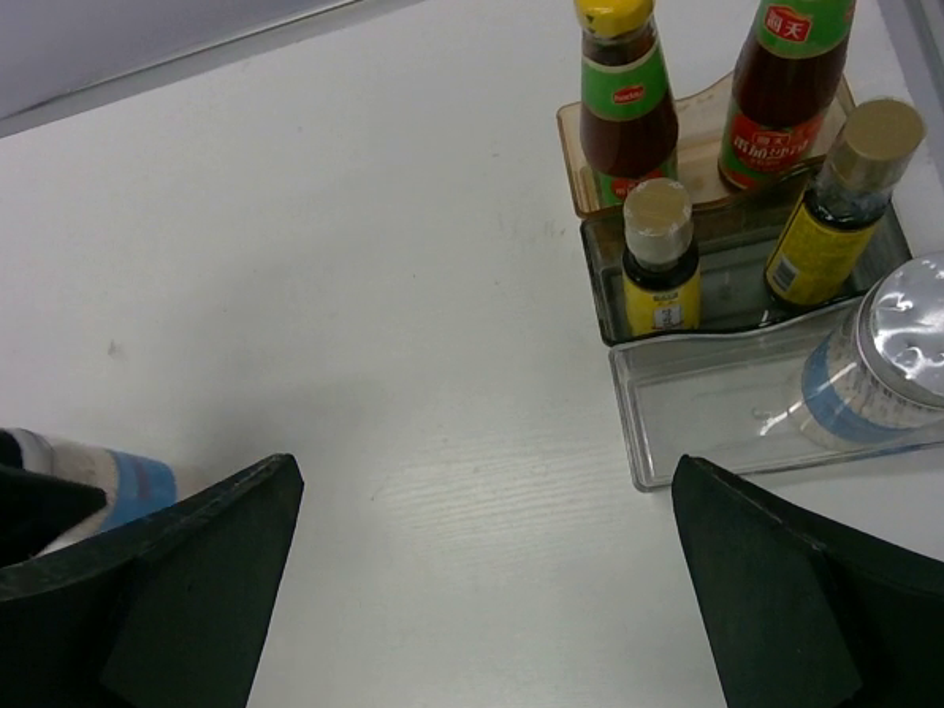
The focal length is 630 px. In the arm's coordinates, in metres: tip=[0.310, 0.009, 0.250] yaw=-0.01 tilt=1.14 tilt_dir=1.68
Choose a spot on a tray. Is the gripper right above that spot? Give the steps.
Tray: at (702, 415)
Spot straight below the gripper: (592, 515)
Error right in the image: about 0.069 m
Error up in the image: about 0.059 m
Image right, in the arm's axes = (cos(yaw), sin(yaw)) = (cos(-0.01), sin(-0.01)) = (1.000, -0.010)
Image up, in the arm's axes = (-sin(yaw), cos(yaw)) = (0.010, 1.000)
Move = error right * image right + error up * image up = 0.069 * (1.000, -0.010) + 0.059 * (0.010, 1.000) = (0.070, 0.058) m
Goal = tip + move = (0.310, 0.009) + (0.070, 0.058) = (0.380, 0.067) m
Length of the move = sqrt(0.070^2 + 0.058^2) = 0.091 m
Lined up (within 0.02 m)? 0.091 >= 0.02, so no
